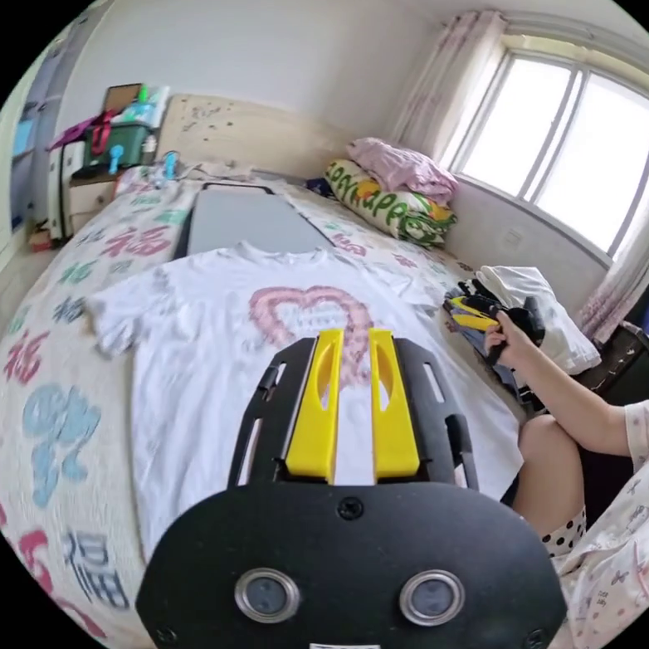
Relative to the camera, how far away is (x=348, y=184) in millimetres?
2170

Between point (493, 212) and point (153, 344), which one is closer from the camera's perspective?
point (153, 344)

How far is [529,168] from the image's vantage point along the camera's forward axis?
1.417m

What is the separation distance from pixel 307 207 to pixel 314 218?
12.19 inches

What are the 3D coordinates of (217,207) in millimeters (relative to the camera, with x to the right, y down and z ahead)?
(-651, -688, 1227)

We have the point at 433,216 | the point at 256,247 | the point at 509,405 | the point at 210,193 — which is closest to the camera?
the point at 509,405

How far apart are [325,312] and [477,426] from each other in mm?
541

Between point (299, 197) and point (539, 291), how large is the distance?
6.770 feet

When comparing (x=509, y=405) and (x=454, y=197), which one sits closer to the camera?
(x=509, y=405)

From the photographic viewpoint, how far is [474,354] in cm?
79.0

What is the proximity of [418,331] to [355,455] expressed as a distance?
50.0 centimetres

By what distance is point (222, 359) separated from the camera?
0.467 m

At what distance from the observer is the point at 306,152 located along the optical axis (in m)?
2.502

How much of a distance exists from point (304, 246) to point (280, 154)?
2239 mm

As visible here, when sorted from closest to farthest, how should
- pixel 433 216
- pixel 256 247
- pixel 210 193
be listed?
pixel 256 247
pixel 210 193
pixel 433 216

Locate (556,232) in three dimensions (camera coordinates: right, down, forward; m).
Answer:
(1.856, -0.776, 1.192)

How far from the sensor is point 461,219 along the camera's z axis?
1951mm

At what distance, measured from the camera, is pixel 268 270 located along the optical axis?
789mm

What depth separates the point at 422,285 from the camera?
3.781 feet

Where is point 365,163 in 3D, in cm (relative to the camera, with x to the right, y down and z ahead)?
(37.3, -166.6, 204.9)

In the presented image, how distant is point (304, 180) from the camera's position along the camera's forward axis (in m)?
2.689

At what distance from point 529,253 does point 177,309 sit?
2.354 meters

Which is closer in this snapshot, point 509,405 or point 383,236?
point 509,405
